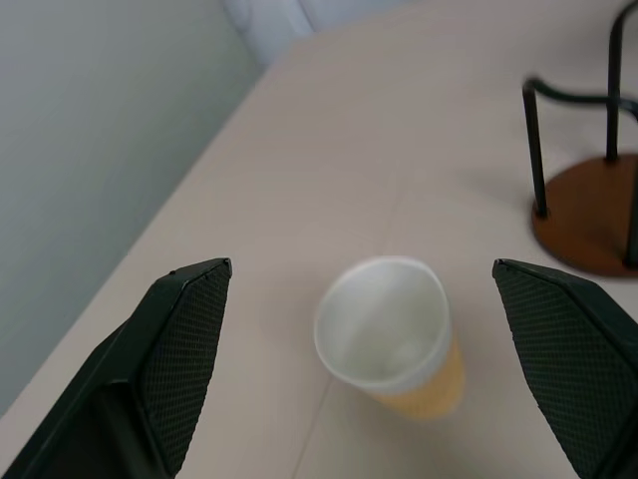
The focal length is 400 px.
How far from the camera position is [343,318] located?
0.221 meters

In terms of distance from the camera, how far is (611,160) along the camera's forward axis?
10.90 inches

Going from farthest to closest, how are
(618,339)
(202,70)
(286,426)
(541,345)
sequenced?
(202,70) > (286,426) > (541,345) > (618,339)

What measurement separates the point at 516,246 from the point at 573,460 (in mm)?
228

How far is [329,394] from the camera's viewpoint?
27.7cm

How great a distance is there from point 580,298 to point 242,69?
91.3 centimetres

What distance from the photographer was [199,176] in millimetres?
597

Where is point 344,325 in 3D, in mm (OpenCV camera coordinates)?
(14, 47, 221)

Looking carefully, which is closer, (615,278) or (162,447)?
(162,447)

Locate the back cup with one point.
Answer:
(394, 338)

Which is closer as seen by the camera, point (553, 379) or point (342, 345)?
point (553, 379)

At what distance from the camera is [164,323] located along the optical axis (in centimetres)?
6.6

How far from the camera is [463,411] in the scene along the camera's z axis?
8.89 inches

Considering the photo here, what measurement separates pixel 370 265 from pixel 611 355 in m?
0.153

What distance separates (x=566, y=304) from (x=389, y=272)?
0.462 feet

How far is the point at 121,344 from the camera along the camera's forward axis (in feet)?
0.203

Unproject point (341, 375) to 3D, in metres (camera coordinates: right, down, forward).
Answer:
(0.010, 0.065, 0.189)

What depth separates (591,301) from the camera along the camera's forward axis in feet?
0.233
